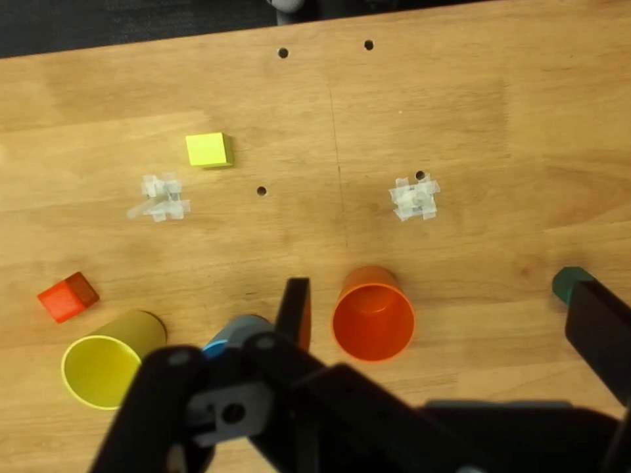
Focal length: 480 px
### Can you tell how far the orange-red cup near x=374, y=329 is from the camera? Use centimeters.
49.0 centimeters

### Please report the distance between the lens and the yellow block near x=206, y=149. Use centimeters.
45.9 centimeters

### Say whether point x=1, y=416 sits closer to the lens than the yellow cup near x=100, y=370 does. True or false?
False

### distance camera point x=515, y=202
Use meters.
0.473 meters

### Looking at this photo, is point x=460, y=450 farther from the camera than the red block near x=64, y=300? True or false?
False

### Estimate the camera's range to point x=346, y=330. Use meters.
0.468 meters

